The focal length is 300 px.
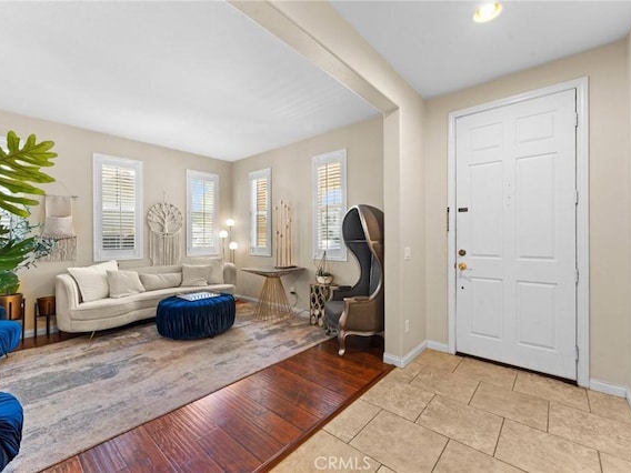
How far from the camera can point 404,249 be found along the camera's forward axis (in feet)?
9.66

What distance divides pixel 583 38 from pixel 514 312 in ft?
7.46

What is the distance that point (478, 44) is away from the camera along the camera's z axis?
2.40 metres

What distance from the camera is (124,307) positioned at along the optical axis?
3.90 metres

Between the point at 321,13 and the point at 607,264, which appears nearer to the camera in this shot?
the point at 321,13

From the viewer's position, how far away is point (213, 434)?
6.32 ft

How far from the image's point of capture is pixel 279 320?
14.5ft

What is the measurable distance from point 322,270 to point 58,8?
145 inches

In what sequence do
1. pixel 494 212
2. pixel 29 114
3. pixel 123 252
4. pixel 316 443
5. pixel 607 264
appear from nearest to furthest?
1. pixel 316 443
2. pixel 607 264
3. pixel 494 212
4. pixel 29 114
5. pixel 123 252

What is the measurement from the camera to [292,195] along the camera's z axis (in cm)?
501

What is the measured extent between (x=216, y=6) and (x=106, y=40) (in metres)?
1.04

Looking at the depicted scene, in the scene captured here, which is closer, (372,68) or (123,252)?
(372,68)

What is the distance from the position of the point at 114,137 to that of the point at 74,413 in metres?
3.94

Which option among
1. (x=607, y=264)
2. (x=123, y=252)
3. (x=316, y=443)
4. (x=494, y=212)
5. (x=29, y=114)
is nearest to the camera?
(x=316, y=443)

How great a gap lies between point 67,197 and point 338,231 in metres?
3.76

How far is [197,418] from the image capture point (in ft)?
6.87

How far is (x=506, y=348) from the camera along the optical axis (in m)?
2.84

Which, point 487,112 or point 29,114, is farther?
point 29,114

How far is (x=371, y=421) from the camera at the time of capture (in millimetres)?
2044

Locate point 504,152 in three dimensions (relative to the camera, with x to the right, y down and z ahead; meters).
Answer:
(1.76, -0.78, 2.80)

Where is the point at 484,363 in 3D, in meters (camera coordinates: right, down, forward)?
(1.63, 1.22, 2.90)

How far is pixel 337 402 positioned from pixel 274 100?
3095 mm

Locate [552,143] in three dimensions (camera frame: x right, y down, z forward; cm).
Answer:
(203, -79, 259)
